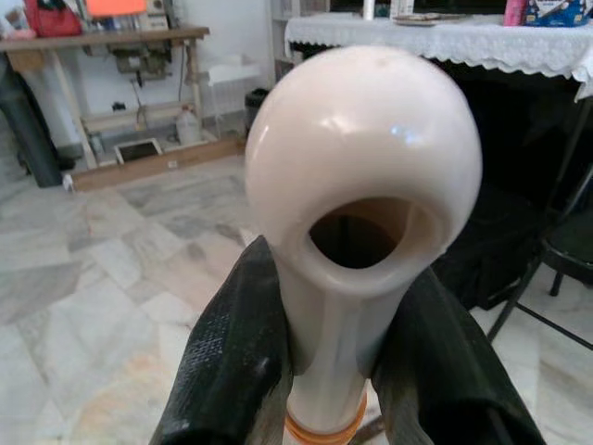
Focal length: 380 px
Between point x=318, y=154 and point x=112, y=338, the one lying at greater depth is point x=112, y=338.
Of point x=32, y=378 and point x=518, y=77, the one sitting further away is point x=518, y=77.
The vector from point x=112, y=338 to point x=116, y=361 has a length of 87 mm.
